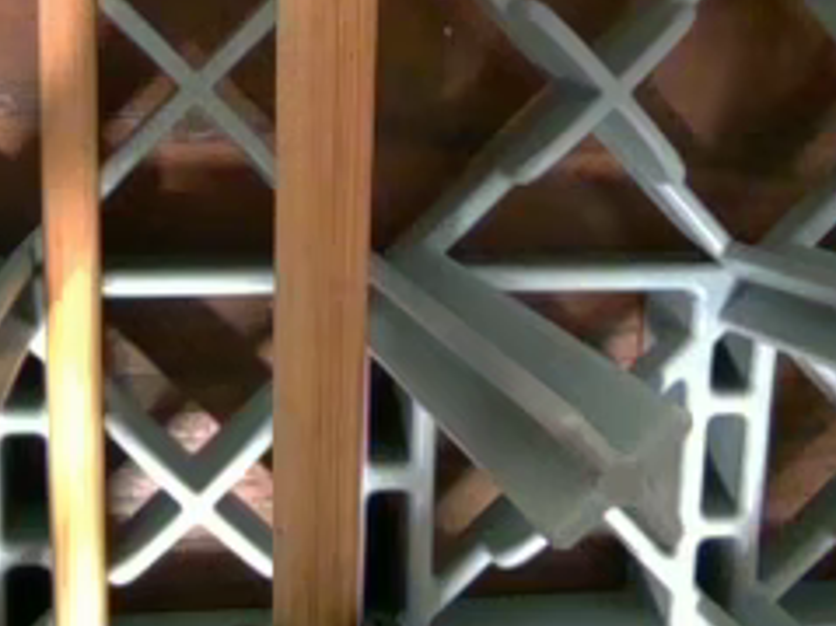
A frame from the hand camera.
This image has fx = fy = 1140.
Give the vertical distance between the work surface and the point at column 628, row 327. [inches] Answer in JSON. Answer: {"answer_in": 0.0}
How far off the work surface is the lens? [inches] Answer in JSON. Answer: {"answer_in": 6.4}
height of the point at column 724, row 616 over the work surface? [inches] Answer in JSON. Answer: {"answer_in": 0.7}
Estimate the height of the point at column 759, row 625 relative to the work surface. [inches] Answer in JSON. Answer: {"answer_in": 0.8}
